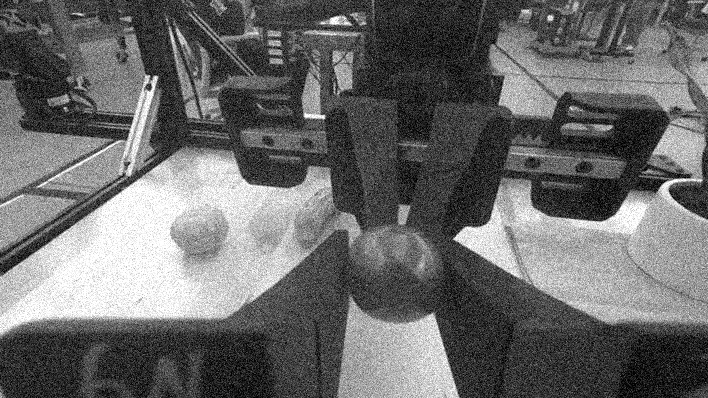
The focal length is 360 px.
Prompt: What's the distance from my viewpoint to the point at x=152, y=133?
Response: It's 0.549 meters away.

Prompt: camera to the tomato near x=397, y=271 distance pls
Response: Depth: 0.085 meters.

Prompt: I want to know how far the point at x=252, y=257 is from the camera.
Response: Around 0.354 meters.

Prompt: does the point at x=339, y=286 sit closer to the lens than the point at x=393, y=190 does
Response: Yes.

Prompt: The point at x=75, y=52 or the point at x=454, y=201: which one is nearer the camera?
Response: The point at x=454, y=201 is the nearer one.

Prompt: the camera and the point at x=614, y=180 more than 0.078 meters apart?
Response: Yes.

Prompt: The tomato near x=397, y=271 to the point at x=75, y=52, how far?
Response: Straight line: 4.313 meters.

